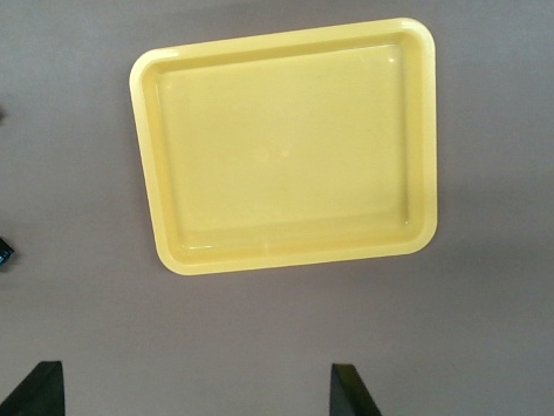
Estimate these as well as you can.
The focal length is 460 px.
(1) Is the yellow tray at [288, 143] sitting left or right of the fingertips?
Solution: Confirmed: right.
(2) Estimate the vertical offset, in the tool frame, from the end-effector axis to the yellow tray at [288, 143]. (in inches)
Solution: Nudge it 3.7 in up.
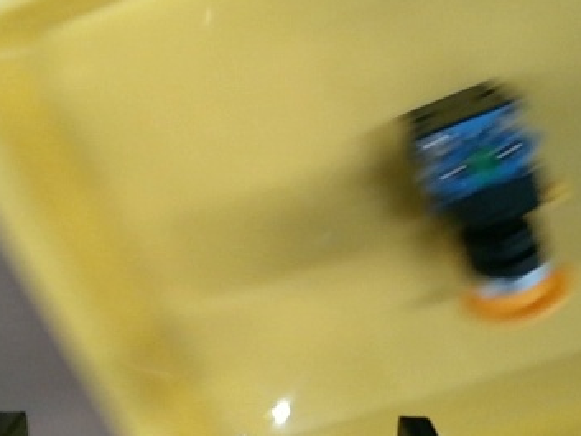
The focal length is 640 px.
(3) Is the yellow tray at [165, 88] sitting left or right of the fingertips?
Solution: Confirmed: left.
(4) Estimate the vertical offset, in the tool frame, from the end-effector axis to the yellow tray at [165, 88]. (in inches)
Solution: Nudge it 3.6 in up.
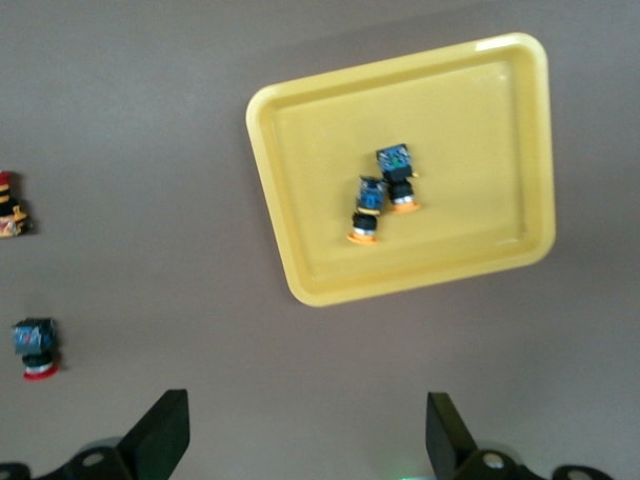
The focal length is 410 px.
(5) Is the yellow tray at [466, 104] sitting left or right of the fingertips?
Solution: Confirmed: right.
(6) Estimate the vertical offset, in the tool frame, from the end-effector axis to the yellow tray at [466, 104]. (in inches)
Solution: Nudge it 7.8 in up.
